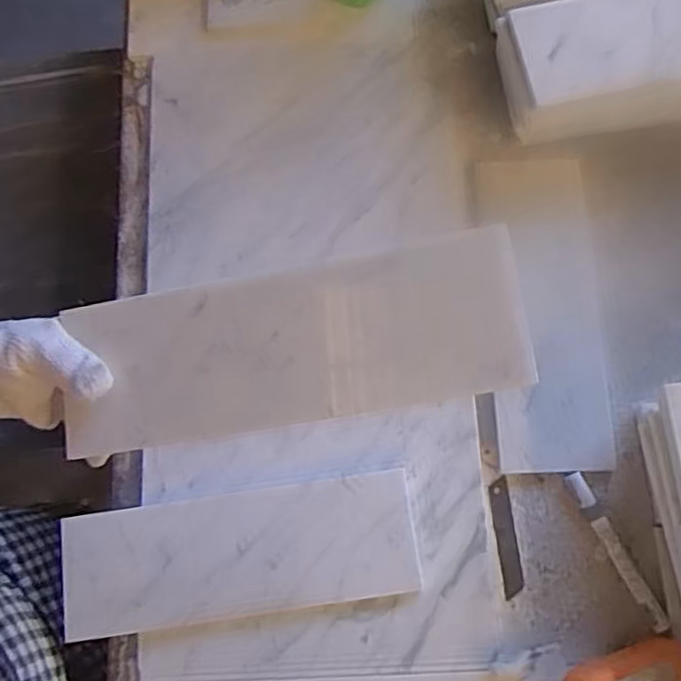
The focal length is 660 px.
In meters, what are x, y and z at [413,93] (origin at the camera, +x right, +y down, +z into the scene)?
(0.075, -0.253, 0.679)

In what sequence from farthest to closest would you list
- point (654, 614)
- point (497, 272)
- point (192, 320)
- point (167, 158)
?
point (167, 158)
point (654, 614)
point (192, 320)
point (497, 272)

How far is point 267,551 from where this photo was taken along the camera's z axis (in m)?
0.574

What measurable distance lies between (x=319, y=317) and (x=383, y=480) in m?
0.226

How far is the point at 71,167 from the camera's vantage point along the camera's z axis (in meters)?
0.826

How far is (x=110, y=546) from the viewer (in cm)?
57.9

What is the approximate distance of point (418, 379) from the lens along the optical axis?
0.401m

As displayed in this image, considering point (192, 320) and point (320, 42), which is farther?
point (320, 42)

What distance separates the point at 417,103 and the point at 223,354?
0.383 m

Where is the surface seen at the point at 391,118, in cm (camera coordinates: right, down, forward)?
(5.2, -22.5, 67.1)

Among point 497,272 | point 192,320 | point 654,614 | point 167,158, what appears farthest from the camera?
point 167,158

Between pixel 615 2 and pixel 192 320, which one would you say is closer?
pixel 192 320

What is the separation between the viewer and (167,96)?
69.2cm

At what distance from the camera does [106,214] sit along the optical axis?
31.56 inches

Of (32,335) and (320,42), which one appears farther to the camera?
(320,42)

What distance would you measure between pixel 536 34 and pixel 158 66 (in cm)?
38.3

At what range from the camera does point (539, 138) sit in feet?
2.168

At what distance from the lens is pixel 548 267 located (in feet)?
2.072

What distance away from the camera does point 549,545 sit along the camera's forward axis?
584mm

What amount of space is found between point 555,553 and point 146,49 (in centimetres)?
64.8

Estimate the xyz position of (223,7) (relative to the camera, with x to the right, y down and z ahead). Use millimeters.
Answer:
(-124, -355, 705)

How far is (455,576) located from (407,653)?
75mm

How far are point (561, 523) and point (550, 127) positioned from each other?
37.8cm
